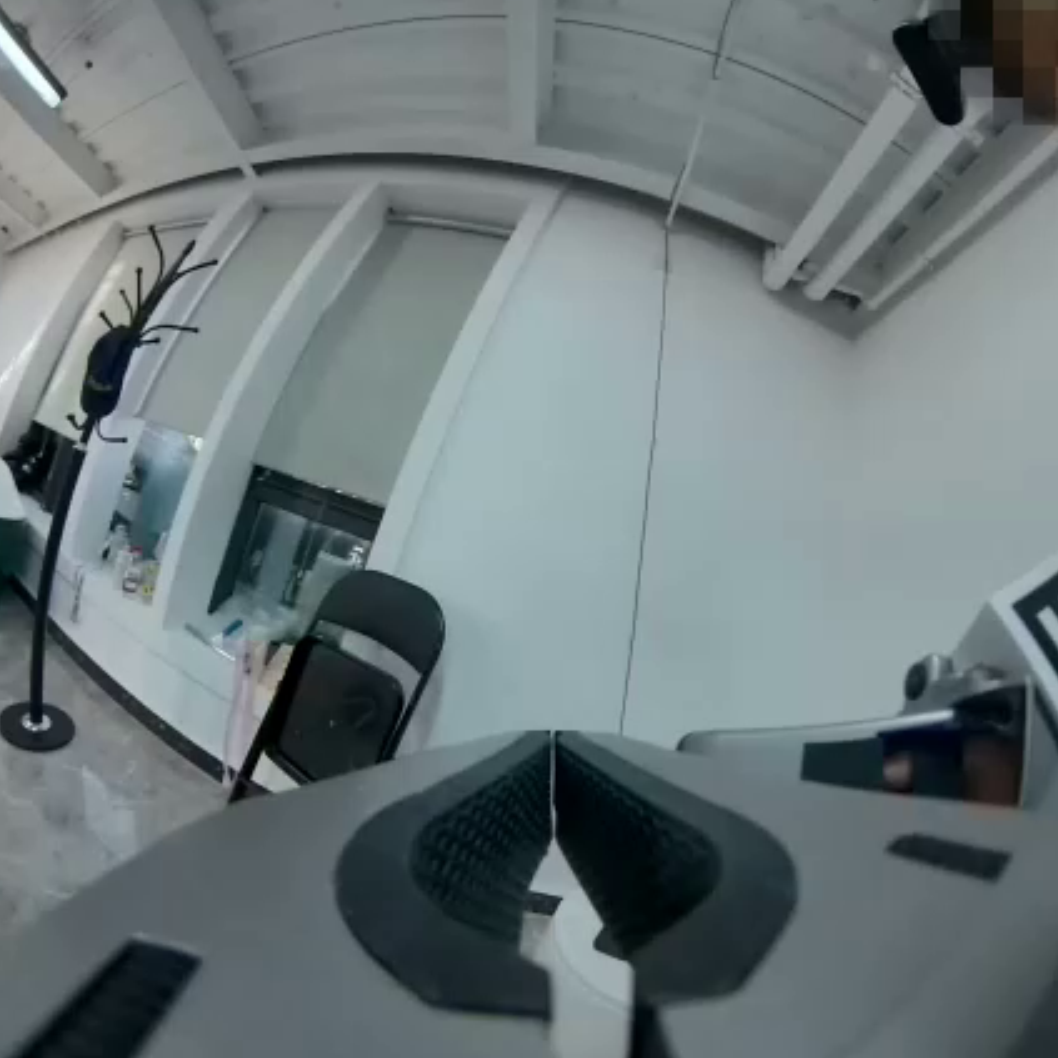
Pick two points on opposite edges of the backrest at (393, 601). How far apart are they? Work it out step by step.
Physical size ≈ 18.7 cm
Edges: (374, 639), (404, 581)
Size in pixels = √((404 − 374)² + (639 − 581)²) = 65 px
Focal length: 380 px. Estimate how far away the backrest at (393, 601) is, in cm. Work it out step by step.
Distance from the camera = focal length × physical size ÷ size in pixels = 380 × 18.7 ÷ 65 = 109.3 cm
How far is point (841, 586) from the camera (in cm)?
117.7
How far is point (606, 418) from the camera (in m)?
1.215
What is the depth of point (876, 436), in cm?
126.8
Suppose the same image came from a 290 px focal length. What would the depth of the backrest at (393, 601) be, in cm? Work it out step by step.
Distance from the camera = focal length × physical size ÷ size in pixels = 290 × 18.7 ÷ 65 = 83.4 cm
